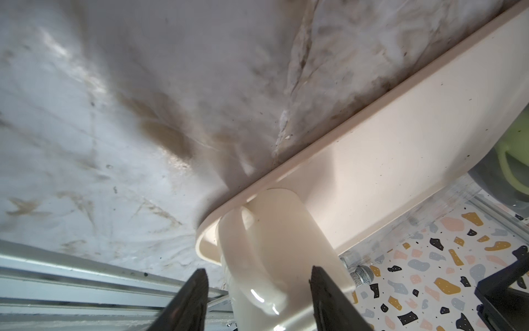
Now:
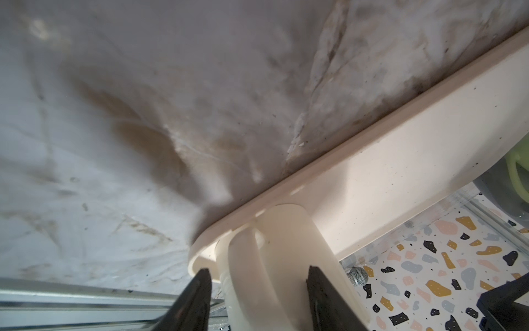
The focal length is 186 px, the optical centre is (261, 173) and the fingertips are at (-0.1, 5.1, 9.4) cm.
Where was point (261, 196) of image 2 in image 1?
[256, 183]
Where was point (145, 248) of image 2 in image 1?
[159, 230]
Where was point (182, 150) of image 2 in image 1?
[189, 142]
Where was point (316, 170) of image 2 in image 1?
[300, 159]
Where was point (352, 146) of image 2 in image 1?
[330, 136]
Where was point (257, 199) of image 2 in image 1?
[252, 185]
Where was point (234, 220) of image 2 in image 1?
[233, 203]
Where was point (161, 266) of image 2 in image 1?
[173, 249]
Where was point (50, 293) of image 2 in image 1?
[82, 269]
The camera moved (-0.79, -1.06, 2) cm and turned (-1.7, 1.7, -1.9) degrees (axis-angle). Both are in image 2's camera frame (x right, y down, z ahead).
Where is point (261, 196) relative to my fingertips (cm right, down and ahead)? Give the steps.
In image 1: (256, 183)
Lens distortion: small
With the camera's turn undone = (256, 183) rotated by (1.7, -1.7, 1.9) degrees = (250, 177)
Disparity in y = 177 - 196 = -19 px
Pixels from centre = 177 - 173 = 4 px
Depth = (focal length * move down - pixels from centre * move ahead) / disparity = (186 * (-1.06) - 4 * 2) / (-19) = (-197.16 - 8) / (-19) = -205.16 / (-19) = 10.8 cm
Right of the camera = (x - centre x) * depth / focal length = (261 - 261) * 10.8 / 186 = 0.0 cm
Down from the camera = (y - centre y) * depth / focal length = (196 - 173) * 10.8 / 186 = 1.3 cm
From the fingertips = (right, down, depth) - fingertips = (0.0, 1.3, 10.8) - (-0.1, 5.1, 9.4) = (0.1, -3.8, 1.4) cm
If I closed now, would that point be between the fingertips? no
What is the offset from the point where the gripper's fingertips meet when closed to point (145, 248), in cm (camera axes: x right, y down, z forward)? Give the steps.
In image 1: (159, 230)
Lens distortion: small
With the camera's turn undone = (159, 230) rotated by (1.7, -1.7, 1.9) degrees = (151, 221)
Disparity in y = 221 - 248 = -27 px
Pixels from centre = 221 - 173 = 48 px
Depth = (focal length * move down - pixels from centre * move ahead) / disparity = (186 * (-1.06) - 48 * 2) / (-27) = (-197.16 - 96) / (-27) = -293.16 / (-27) = 10.9 cm
Right of the camera ≈ -6.8 cm
Down from the camera ≈ 4.0 cm
From the fingertips = (right, down, depth) - fingertips = (-6.8, 4.0, 10.9) - (-0.1, 5.1, 9.4) = (-6.7, -1.1, 1.5) cm
If I closed now, would that point be between the fingertips? no
